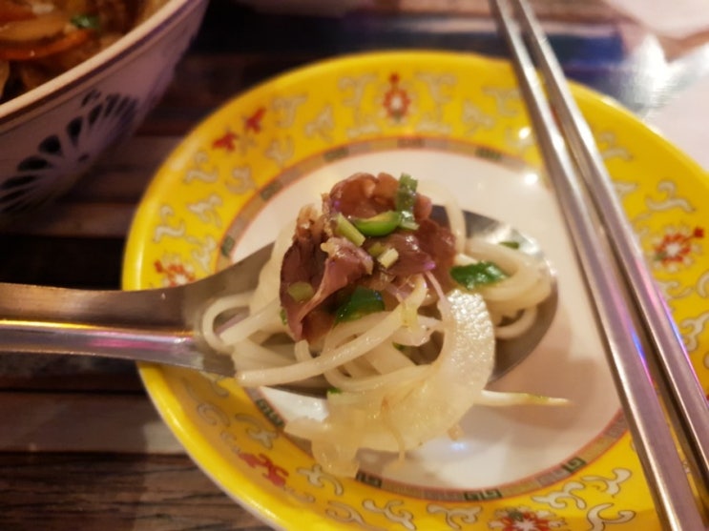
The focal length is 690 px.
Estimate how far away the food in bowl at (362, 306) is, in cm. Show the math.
Opposite edges: (339, 181), (563, 404)
Actual size ~ 7.5 cm
Size in the image = sqrt((563 - 339)**2 + (404 - 181)**2) = 316 px
Distance from the camera = focal length * actual size / size in the image = 690 * 7.5 / 316 = 16.4 cm
